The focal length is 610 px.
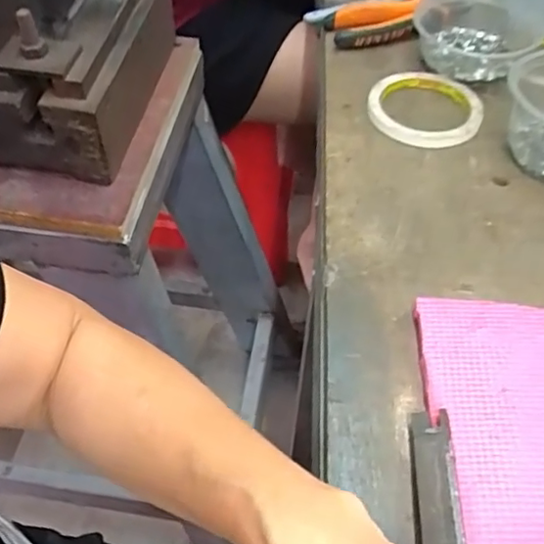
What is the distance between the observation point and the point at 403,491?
1.085ft

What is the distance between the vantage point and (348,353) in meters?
0.384

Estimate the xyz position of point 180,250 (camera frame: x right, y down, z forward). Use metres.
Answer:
(-0.189, -0.043, 1.243)

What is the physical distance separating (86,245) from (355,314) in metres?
0.250

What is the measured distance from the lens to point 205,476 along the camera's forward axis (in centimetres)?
26.6

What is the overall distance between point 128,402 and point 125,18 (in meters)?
0.379

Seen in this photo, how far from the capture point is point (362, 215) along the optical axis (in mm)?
464

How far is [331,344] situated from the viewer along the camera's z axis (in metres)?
0.389

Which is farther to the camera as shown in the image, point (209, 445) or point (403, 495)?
point (403, 495)

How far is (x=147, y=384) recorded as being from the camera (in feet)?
0.993

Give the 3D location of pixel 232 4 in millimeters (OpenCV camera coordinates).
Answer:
(-58, -383, 884)

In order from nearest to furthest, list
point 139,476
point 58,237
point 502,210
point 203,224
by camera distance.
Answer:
1. point 139,476
2. point 502,210
3. point 58,237
4. point 203,224

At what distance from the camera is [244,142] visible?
95.9cm

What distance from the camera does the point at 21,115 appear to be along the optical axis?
0.487 meters

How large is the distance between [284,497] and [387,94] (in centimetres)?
40.1

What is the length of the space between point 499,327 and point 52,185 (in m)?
0.377

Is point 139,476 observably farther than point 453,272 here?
No

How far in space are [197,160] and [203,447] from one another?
529mm

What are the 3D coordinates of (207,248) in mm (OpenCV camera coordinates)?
(-96, -36, 907)

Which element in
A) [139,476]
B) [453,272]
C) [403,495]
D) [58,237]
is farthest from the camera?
[58,237]

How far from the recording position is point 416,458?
33.3 cm

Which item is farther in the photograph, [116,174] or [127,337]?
[116,174]

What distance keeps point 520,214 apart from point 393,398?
0.640 ft
